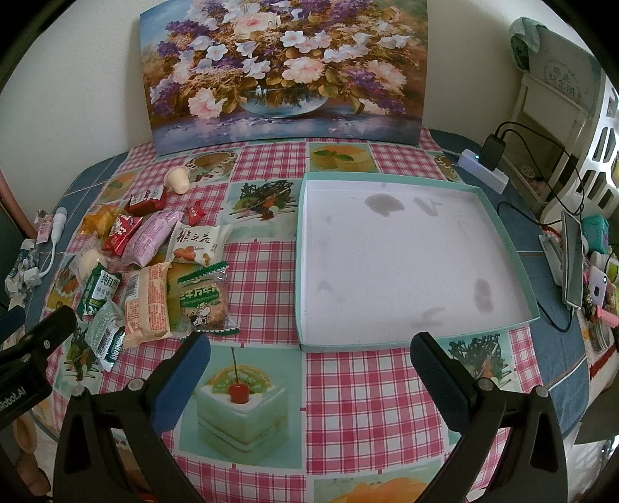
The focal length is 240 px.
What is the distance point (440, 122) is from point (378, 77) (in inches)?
10.01

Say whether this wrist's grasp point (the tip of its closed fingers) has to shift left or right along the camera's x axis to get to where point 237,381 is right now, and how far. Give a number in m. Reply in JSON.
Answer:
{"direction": "left", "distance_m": 0.068}

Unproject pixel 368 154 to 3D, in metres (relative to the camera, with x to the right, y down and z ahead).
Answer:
(0.111, -0.207, 0.398)

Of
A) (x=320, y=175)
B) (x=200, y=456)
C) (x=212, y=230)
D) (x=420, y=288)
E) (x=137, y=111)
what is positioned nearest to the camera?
(x=200, y=456)

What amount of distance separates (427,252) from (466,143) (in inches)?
17.67

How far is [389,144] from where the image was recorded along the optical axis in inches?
16.71

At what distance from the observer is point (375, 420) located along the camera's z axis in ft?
0.564

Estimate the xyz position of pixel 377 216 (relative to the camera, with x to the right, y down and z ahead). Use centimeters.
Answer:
(9.2, -6.6, 30.5)

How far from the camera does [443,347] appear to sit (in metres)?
0.209

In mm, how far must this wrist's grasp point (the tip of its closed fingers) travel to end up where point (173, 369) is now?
77

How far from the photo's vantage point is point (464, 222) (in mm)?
300

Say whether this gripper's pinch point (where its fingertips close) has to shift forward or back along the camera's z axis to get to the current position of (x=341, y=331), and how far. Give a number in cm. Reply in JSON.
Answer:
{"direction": "forward", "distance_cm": 9.4}

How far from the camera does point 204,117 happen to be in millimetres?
392

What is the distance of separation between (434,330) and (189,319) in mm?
251

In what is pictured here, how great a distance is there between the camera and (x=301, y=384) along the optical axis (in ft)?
0.645

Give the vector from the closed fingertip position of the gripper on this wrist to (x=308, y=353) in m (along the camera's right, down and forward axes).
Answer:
(-0.001, 0.046, 0.084)

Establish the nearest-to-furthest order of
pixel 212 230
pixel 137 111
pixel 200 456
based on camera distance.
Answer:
1. pixel 200 456
2. pixel 212 230
3. pixel 137 111

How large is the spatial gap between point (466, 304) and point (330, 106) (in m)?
0.411

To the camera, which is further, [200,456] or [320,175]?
[320,175]

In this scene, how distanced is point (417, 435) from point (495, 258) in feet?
0.843

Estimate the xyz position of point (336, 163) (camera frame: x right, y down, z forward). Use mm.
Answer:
(48, -174, 379)

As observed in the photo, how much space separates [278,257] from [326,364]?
132 millimetres

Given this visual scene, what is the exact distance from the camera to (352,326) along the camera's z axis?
0.741ft

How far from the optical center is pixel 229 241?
0.290 meters

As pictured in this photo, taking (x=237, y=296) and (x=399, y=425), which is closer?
(x=399, y=425)

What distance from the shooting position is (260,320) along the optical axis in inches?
9.18

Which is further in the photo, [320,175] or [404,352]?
[320,175]
